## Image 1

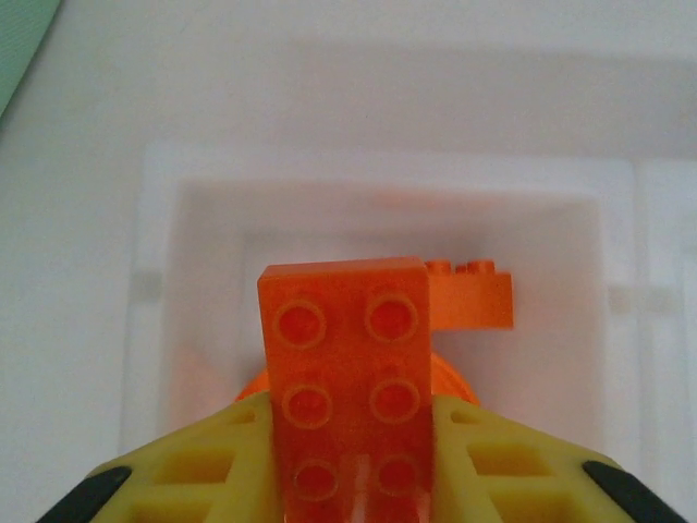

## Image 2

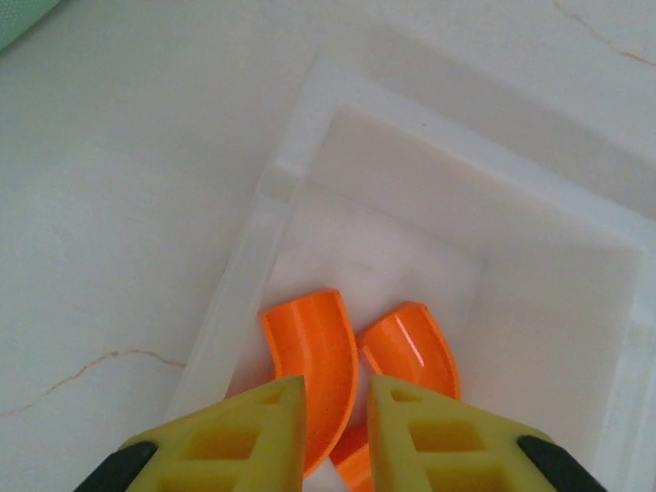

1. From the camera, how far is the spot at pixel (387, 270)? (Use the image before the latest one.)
8 centimetres
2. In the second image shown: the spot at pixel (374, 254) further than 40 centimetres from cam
no
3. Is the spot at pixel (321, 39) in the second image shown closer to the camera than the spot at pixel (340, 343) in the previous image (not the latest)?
no
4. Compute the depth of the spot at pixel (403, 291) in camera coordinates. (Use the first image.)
8 centimetres
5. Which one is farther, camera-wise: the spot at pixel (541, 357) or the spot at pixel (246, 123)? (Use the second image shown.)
the spot at pixel (246, 123)
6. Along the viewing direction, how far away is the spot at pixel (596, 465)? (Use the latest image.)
11 centimetres
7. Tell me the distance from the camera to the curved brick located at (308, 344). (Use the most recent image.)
15 centimetres
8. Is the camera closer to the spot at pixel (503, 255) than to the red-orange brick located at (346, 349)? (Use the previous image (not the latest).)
no
